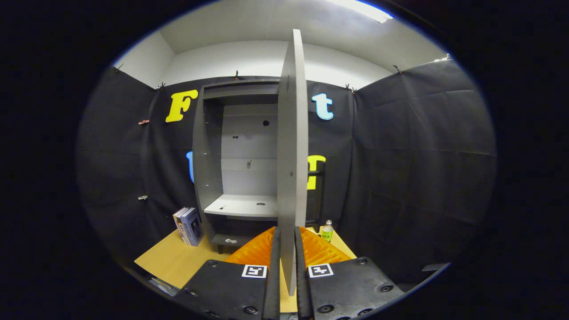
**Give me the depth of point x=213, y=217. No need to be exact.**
approx. 24 inches

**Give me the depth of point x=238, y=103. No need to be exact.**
approx. 28 inches

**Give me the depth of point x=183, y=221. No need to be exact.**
approx. 22 inches

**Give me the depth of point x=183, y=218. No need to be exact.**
approx. 21 inches

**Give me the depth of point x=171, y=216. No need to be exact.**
approx. 31 inches

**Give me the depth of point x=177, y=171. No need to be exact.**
approx. 32 inches

